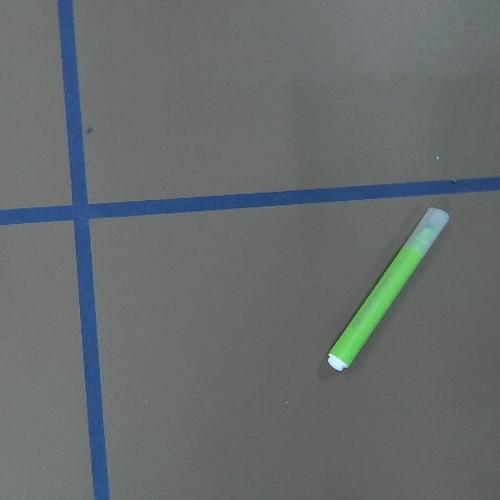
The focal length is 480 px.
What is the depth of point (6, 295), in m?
0.320
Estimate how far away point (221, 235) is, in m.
0.335
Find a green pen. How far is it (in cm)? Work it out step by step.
Pixel: (406, 260)
Edge pixels: (333, 367), (441, 209)
Size in pixels = √((441 - 333)² + (367 - 209)²) = 191 px
True size ≈ 13.5 cm
Distance from the camera = focal length · true size / size in pixels = 480 · 13.5 / 191 = 33.9 cm
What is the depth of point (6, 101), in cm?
32.3
